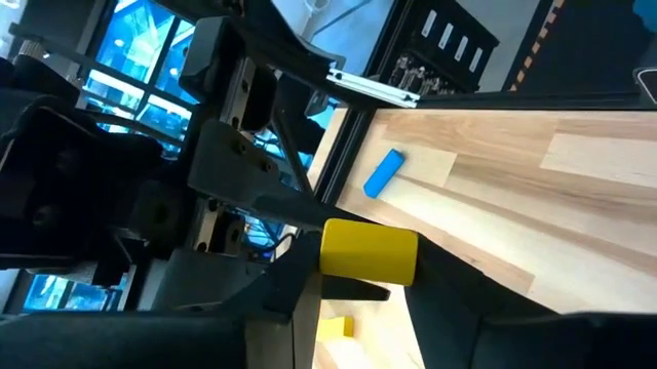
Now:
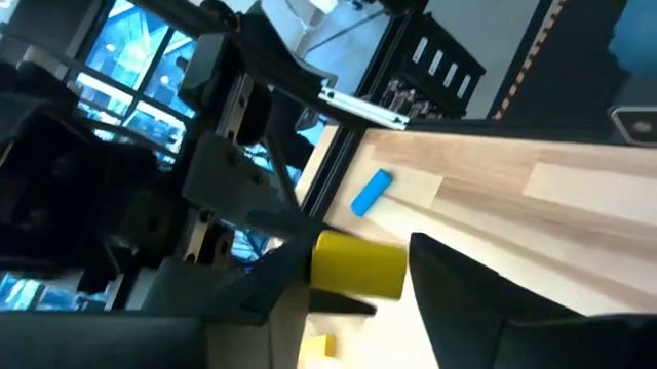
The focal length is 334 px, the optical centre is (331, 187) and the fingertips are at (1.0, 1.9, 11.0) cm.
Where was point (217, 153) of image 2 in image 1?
[221, 140]
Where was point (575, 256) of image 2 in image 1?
[595, 229]
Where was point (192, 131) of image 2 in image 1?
[195, 119]
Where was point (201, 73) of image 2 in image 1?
[201, 58]
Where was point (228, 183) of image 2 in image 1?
[234, 171]
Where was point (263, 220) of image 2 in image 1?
[271, 208]
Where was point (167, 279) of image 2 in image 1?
[179, 270]
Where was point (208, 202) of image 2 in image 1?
[215, 191]
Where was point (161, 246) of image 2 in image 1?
[172, 237]
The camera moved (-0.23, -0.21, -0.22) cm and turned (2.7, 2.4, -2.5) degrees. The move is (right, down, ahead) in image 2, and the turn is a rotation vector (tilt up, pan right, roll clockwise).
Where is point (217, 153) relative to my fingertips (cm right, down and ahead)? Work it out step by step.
In image 1: (221, 140)
Lens distortion: small
With the camera's turn undone = (221, 140) rotated by (-2.7, -2.4, 2.5) degrees = (208, 150)
Parallax in x = 208 - 217 = -9 px, too small to triangulate
Depth by eye: about 13.8 cm
Right of the camera = (x - centre x) * depth / focal length = (217 - 331) * 13.8 / 334 = -4.7 cm
Down from the camera = (y - centre y) * depth / focal length = (153 - 187) * 13.8 / 334 = -1.4 cm
Offset = (right, down, depth) - fingertips = (-4.7, -1.4, 13.8) - (1.0, 1.9, 11.0) = (-5.7, -3.3, 2.8) cm
Would closing now pinch that exact spot? no
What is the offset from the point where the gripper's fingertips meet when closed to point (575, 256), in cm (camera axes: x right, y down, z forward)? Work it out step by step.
In image 1: (595, 229)
Lens distortion: small
With the camera's turn undone = (595, 229) rotated by (-2.7, -2.4, 2.5) degrees = (573, 254)
Parallax in x = 573 - 575 = -2 px, too small to triangulate
Depth by eye: about 24.5 cm
Right of the camera: about 18.2 cm
Down from the camera: about 5.1 cm
Offset = (right, down, depth) - fingertips = (18.2, 5.1, 24.5) - (1.0, 1.9, 11.0) = (17.2, 3.2, 13.5) cm
Would closing now pinch that exact spot? no
